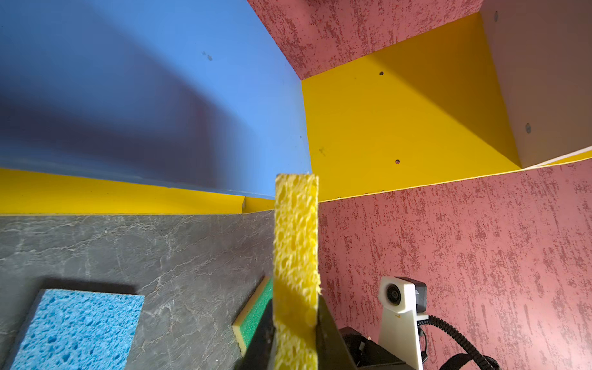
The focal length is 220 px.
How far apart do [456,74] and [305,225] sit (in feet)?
1.063

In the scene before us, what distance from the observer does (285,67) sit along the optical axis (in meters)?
0.317

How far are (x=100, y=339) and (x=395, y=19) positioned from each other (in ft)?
1.984

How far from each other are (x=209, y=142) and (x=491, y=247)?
2.479 feet

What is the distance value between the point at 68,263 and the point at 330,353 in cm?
23.2

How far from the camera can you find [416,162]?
0.294 m

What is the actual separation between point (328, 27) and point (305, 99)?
17.1cm

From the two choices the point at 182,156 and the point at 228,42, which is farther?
the point at 228,42

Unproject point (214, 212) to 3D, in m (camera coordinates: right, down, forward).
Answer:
(-0.123, 0.038, 0.326)

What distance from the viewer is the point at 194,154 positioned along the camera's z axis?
0.446ft

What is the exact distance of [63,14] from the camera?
0.086 meters

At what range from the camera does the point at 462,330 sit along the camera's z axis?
58.8 centimetres

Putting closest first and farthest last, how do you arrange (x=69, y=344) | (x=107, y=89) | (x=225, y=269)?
1. (x=107, y=89)
2. (x=69, y=344)
3. (x=225, y=269)

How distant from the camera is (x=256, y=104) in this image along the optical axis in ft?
0.718

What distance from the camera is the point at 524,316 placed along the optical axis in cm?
54.5

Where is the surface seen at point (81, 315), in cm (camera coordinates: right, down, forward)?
(-17.1, 9.8, 17.4)

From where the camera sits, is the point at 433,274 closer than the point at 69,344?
No

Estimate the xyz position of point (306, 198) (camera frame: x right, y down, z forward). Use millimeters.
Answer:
(4, 4, 75)

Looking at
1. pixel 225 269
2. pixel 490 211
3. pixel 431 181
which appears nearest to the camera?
pixel 431 181

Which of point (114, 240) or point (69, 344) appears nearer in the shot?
point (69, 344)

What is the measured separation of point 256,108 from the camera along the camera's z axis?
21.7 centimetres

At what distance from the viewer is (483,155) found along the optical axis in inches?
10.44

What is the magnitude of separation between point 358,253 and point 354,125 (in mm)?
498
